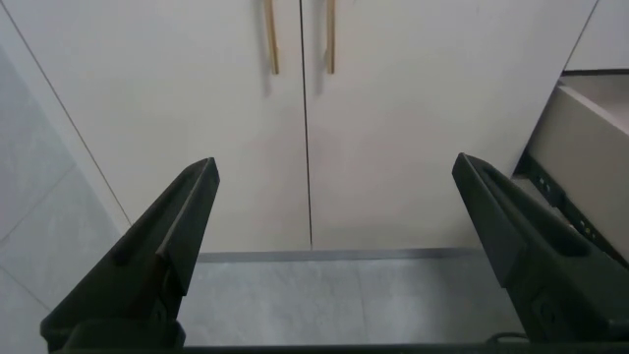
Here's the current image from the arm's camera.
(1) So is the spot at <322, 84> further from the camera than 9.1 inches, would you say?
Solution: yes
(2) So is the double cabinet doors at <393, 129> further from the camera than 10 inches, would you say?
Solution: yes
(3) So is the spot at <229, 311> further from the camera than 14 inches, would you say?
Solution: yes
